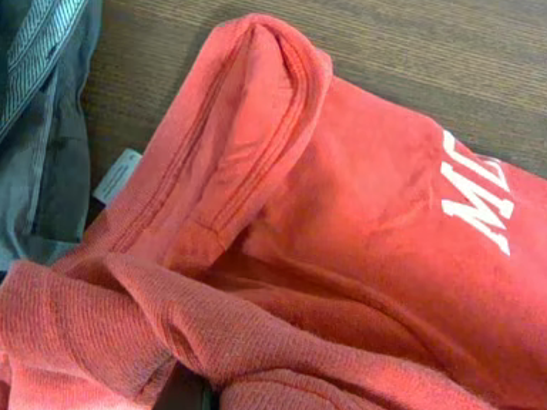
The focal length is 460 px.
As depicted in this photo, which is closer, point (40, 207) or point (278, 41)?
point (40, 207)

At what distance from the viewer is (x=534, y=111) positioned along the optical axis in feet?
0.961

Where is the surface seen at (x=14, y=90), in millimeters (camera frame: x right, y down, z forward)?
(-122, -54, 204)

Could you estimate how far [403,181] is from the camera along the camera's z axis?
0.245 metres

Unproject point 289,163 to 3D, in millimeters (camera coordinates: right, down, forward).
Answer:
(7, -20, 226)

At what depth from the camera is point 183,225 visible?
0.710ft

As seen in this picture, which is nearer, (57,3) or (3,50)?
(3,50)

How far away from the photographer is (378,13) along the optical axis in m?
0.296

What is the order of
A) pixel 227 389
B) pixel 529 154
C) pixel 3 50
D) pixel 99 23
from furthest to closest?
1. pixel 529 154
2. pixel 99 23
3. pixel 3 50
4. pixel 227 389

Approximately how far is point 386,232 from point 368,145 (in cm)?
4.6

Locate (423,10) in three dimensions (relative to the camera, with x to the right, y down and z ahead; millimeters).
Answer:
(95, -124, 301)

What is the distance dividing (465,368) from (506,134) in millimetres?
139

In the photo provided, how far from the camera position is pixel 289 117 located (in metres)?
0.232

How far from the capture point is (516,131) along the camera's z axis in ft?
0.945

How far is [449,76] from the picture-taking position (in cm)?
29.2

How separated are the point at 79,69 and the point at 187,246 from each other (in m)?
0.117

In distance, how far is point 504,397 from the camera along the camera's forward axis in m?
0.234

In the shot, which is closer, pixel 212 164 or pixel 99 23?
pixel 212 164

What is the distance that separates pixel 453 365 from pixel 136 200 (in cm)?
17.4

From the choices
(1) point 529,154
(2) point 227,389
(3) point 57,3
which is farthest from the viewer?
(1) point 529,154

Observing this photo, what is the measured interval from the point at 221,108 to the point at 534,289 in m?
0.178

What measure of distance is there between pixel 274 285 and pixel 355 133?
90 mm

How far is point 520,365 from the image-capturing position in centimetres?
23.5
